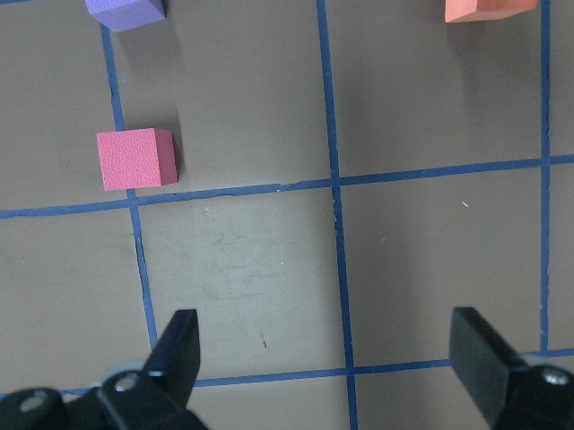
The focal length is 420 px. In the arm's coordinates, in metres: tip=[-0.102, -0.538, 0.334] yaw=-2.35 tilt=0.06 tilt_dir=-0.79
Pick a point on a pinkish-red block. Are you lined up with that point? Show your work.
Pinkish-red block: at (136, 157)
Going straight down, the gripper lands at: (310, 206)
Gap right in the image ~ -0.176 m
Gap up in the image ~ 0.060 m
Image right, in the arm's axes = (cos(yaw), sin(yaw)) = (cos(-2.35), sin(-2.35)) = (-0.703, -0.711)
Image up, in the arm's axes = (-sin(yaw), cos(yaw)) = (0.711, -0.703)
Move = gap right * image right + gap up * image up = -0.176 * (-0.703, -0.711) + 0.060 * (0.711, -0.703) = (0.166, 0.083) m
Target = tip + move = (-0.102, -0.538) + (0.166, 0.083) = (0.064, -0.455) m
Distance to move = sqrt(0.166**2 + 0.083**2) = 0.186 m
Lined up (within 0.02 m)? 0.186 >= 0.02, so no
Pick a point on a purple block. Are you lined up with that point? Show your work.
Purple block: at (120, 15)
Going straight down, the gripper lands at: (310, 206)
Gap right in the image ~ -0.190 m
Gap up in the image ~ 0.203 m
Image right, in the arm's axes = (cos(yaw), sin(yaw)) = (cos(-2.35), sin(-2.35)) = (-0.703, -0.711)
Image up, in the arm's axes = (-sin(yaw), cos(yaw)) = (0.711, -0.703)
Move = gap right * image right + gap up * image up = -0.190 * (-0.703, -0.711) + 0.203 * (0.711, -0.703) = (0.278, -0.008) m
Target = tip + move = (-0.102, -0.538) + (0.278, -0.008) = (0.176, -0.546) m
Distance to move = sqrt(0.278**2 + (-0.008)**2) = 0.278 m
Lined up (within 0.02 m)? 0.278 >= 0.02, so no
